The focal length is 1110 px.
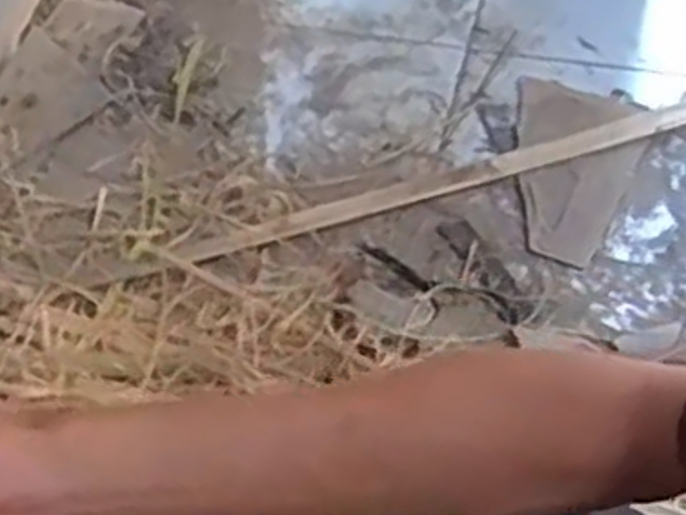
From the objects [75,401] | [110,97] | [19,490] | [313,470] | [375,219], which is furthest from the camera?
[110,97]

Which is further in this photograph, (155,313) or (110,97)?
(110,97)

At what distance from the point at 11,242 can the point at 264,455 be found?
3.159ft

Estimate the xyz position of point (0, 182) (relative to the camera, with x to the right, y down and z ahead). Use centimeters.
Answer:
(-42.2, -9.1, 140.1)

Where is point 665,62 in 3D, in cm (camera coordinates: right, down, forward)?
(43.7, -26.4, 150.6)

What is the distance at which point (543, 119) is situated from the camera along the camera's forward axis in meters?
1.427

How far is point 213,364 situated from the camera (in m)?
1.179

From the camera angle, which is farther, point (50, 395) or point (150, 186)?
point (150, 186)

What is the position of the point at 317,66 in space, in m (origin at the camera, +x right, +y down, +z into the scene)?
(-0.034, -0.259, 1.529)

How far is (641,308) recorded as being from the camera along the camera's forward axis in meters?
1.268

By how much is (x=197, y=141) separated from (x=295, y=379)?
0.417 metres

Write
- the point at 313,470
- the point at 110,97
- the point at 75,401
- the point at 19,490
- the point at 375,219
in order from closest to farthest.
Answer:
1. the point at 19,490
2. the point at 313,470
3. the point at 75,401
4. the point at 375,219
5. the point at 110,97

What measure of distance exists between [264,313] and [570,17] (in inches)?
25.14

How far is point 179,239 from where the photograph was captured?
135.1cm

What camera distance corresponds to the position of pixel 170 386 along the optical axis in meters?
1.186

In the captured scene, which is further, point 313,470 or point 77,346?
point 77,346

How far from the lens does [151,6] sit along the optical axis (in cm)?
161.0

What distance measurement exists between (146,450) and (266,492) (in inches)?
2.16

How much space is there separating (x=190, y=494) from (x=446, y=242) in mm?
898

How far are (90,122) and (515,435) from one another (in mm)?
1118

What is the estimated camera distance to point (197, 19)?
1.582m

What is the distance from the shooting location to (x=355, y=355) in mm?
1193

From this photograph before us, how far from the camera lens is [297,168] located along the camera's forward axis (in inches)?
55.57
